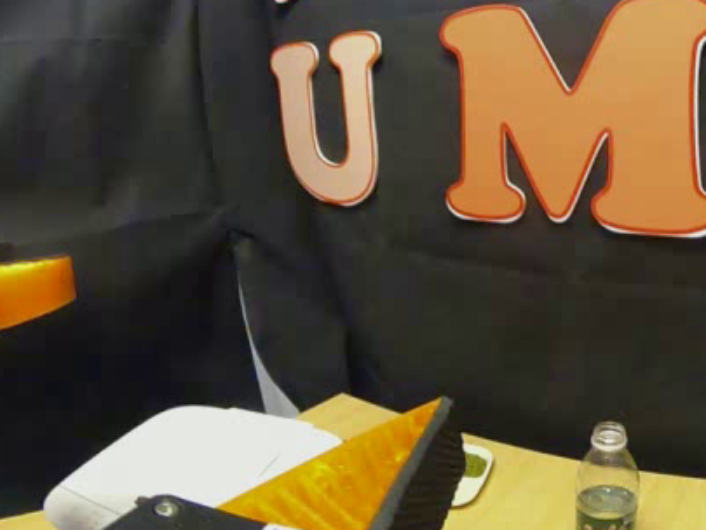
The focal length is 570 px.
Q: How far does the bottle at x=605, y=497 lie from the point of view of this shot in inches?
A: approx. 17.4 inches
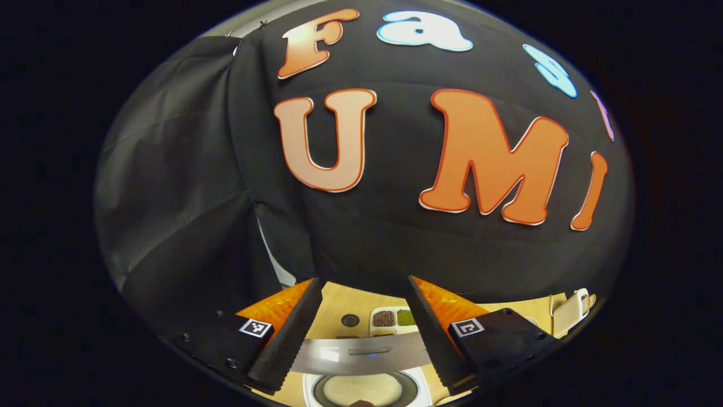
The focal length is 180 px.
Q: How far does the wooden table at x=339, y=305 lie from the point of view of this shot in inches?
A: approx. 20.3 inches
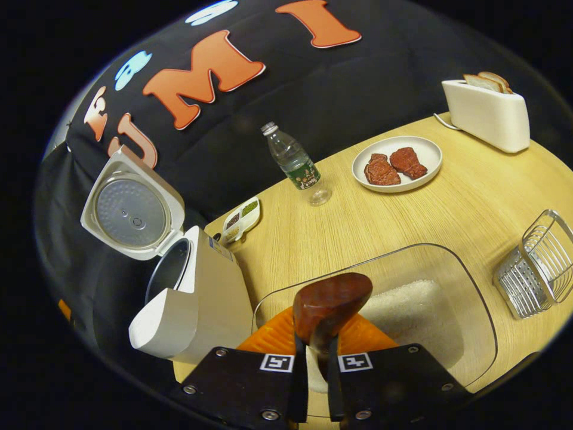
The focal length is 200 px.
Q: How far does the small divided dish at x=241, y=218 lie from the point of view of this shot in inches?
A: approx. 23.8 inches
